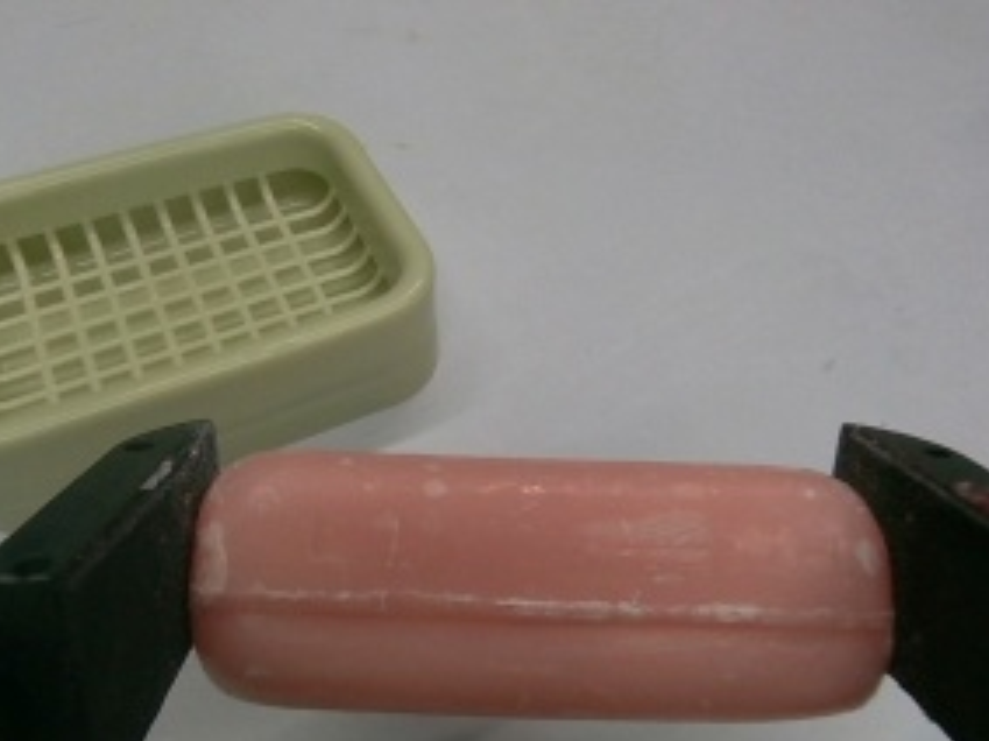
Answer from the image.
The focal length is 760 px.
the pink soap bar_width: 0.03 m.
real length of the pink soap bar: 0.07 m.
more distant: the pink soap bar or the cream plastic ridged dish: The cream plastic ridged dish.
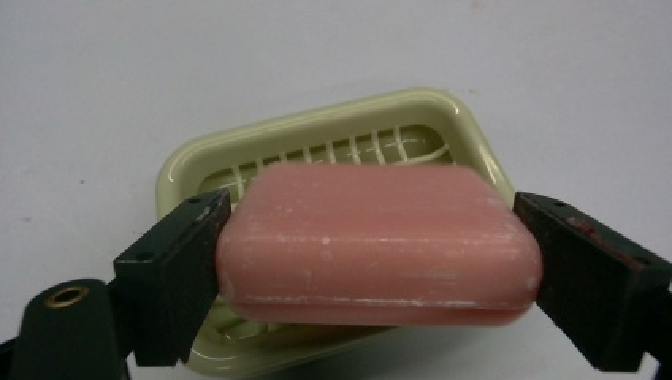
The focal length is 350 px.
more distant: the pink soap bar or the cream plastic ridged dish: The cream plastic ridged dish.
